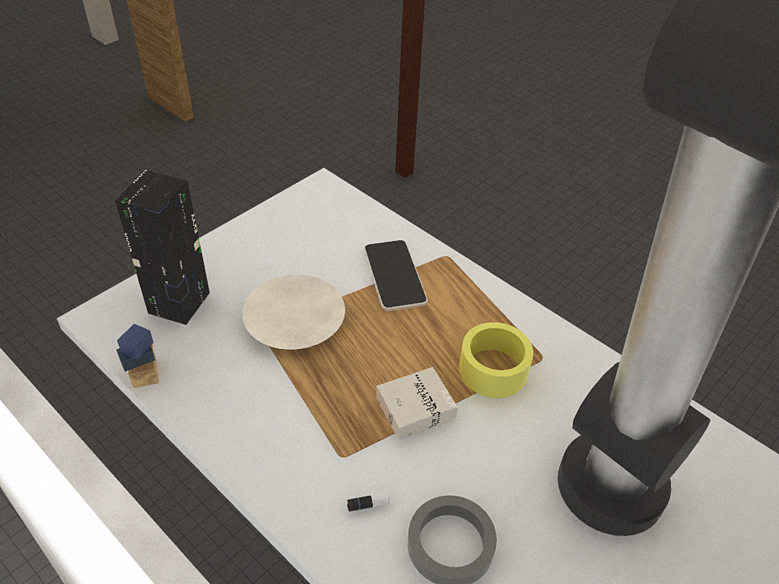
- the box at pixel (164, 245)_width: 9.4cm.
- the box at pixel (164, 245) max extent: 22.8cm.
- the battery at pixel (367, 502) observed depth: 90.3cm.
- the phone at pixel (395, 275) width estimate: 7.2cm.
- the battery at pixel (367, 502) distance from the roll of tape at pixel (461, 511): 11.3cm.
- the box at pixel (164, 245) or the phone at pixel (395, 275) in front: The box.
